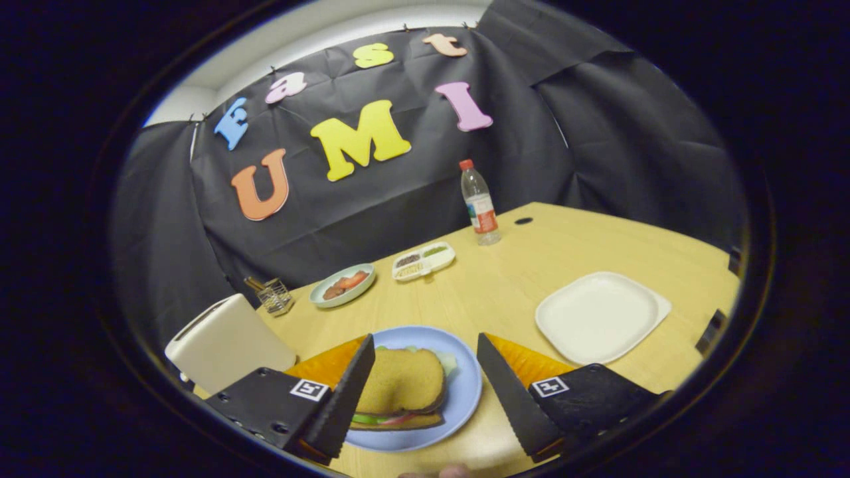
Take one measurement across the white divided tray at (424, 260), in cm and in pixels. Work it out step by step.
Real span ~ 17.2 cm
Edges: (391, 273), (453, 250)
Span in pixels = sqrt((453 - 391)**2 + (273 - 250)**2) = 66 px
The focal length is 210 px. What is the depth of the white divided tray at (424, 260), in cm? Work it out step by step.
Distance = focal length * real span / span in pixels = 210 * 17.2 / 66 = 54.7 cm
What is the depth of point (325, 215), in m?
0.79
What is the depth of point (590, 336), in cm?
15.3
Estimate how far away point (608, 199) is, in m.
0.67
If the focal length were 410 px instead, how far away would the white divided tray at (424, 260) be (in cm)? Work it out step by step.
Distance = focal length * real span / span in pixels = 410 * 17.2 / 66 = 106.8 cm
